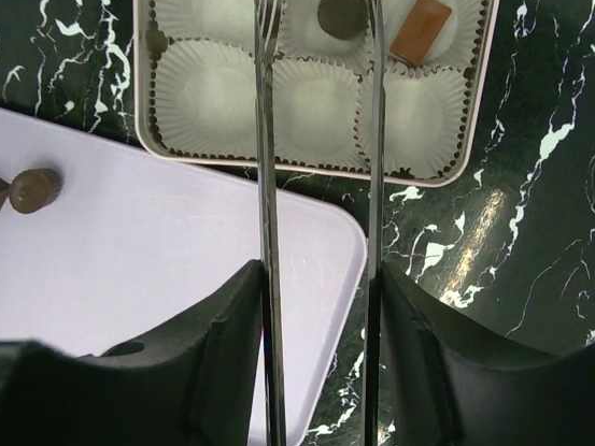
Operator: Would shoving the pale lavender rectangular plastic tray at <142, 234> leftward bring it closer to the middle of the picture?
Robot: No.
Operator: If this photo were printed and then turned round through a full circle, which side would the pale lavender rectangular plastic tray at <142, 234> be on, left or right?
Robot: Left.
